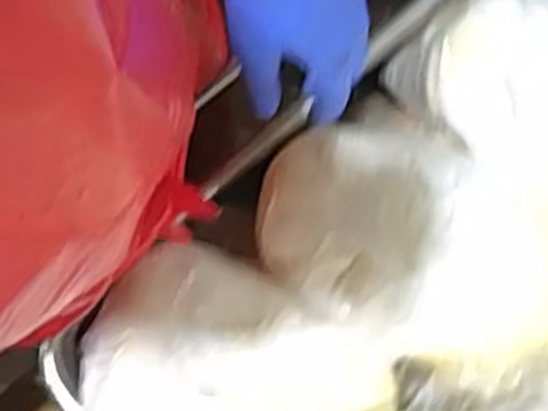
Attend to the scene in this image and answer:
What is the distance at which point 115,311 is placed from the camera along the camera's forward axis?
62.1cm

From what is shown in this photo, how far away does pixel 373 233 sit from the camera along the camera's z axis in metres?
0.63

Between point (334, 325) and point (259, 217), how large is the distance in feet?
0.36

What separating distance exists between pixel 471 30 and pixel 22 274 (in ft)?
1.45

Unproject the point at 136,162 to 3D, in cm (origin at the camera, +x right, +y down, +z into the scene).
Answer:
(-6.3, -2.0, 38.8)

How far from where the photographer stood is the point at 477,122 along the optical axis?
2.185ft

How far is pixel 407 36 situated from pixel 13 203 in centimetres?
50.7

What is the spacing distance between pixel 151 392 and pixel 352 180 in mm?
215

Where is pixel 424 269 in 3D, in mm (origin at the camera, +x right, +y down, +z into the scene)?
(107, 44, 607)

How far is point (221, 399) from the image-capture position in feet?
2.02

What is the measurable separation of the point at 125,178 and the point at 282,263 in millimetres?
298

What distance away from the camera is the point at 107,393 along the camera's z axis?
623mm

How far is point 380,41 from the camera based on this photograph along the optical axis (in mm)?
749

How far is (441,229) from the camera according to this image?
1.998ft

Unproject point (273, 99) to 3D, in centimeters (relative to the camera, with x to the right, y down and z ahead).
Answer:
(0.0, -6.7, 52.0)

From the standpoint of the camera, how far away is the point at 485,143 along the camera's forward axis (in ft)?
2.22

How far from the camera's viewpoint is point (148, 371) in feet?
2.02
